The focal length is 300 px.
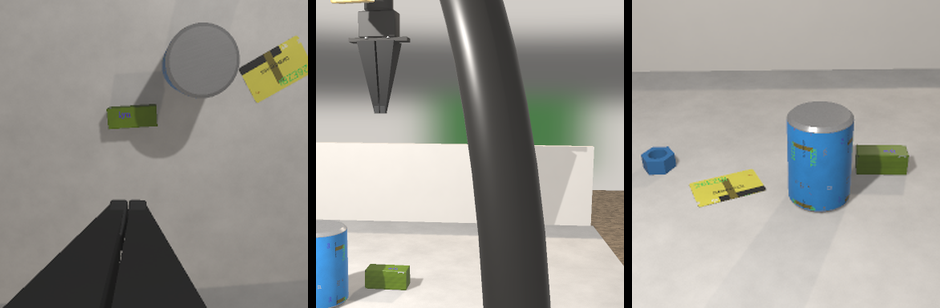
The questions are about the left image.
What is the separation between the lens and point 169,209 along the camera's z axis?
449 millimetres

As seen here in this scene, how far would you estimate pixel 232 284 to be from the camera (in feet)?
1.574

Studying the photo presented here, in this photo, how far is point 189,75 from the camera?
29.4 centimetres

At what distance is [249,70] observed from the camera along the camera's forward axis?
39.9cm

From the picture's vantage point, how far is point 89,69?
1.305 feet

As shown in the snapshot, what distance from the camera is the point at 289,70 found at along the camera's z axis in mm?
399

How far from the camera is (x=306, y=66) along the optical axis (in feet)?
1.306

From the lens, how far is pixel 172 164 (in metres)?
0.432
